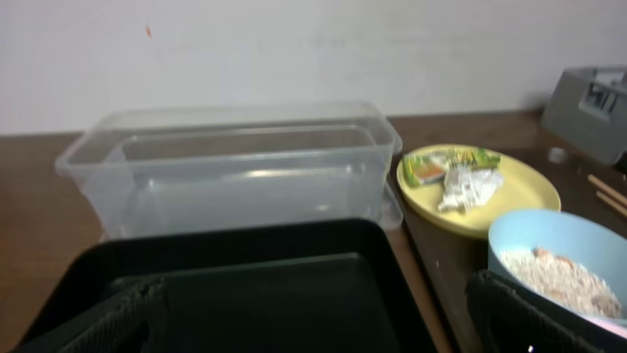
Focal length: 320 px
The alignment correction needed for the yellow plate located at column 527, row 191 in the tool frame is 27cm to the right and 12cm down.
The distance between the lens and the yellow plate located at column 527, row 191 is 40cm.
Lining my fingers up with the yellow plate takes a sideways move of 27cm to the right.
